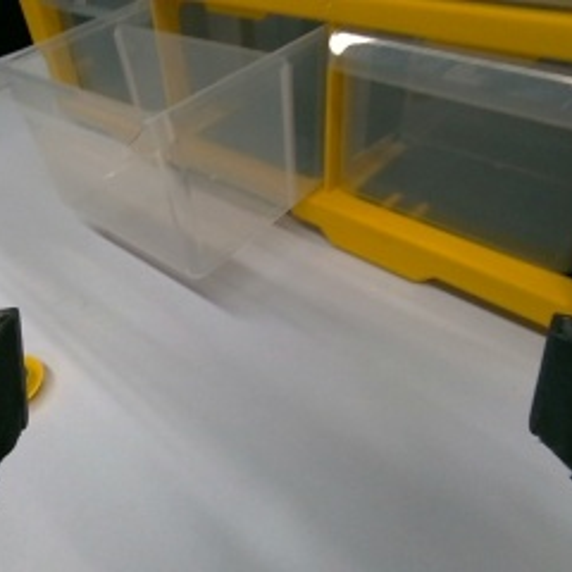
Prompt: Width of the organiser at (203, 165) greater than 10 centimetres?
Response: Yep

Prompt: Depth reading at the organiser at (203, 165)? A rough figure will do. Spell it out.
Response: Twenty centimetres

